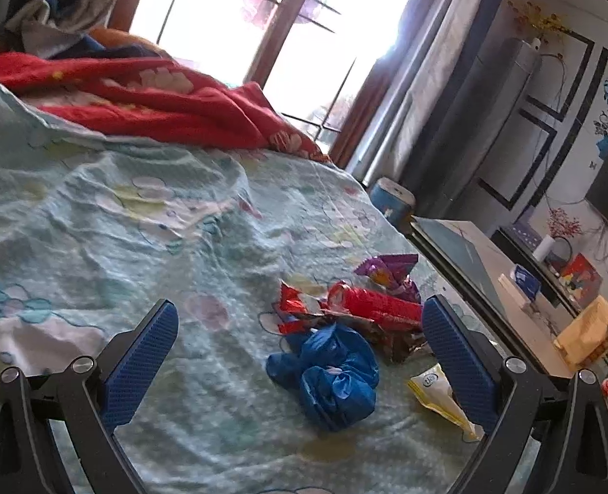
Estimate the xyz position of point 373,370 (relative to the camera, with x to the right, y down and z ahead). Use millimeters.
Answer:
(47, 84, 187)

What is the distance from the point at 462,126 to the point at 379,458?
242.6 cm

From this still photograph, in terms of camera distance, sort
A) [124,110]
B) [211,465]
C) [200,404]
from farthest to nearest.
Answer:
1. [124,110]
2. [200,404]
3. [211,465]

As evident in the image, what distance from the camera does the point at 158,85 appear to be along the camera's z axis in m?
0.399

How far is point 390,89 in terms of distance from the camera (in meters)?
1.789

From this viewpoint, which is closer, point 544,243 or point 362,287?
point 362,287

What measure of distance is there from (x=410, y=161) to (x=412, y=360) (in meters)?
2.047

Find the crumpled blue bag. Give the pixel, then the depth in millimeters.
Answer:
(328,374), 164 millimeters

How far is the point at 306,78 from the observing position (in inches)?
64.38

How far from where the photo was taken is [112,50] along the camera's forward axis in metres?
0.584

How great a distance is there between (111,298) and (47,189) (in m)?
0.121

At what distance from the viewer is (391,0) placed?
4.625 feet

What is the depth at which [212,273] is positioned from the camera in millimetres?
214

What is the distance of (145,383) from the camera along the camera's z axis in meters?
0.078

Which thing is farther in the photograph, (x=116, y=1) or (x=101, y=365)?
(x=116, y=1)

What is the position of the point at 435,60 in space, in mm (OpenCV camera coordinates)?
(861, -1169, 1514)

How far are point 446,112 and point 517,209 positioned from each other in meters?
0.998

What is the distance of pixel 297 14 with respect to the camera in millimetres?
1242
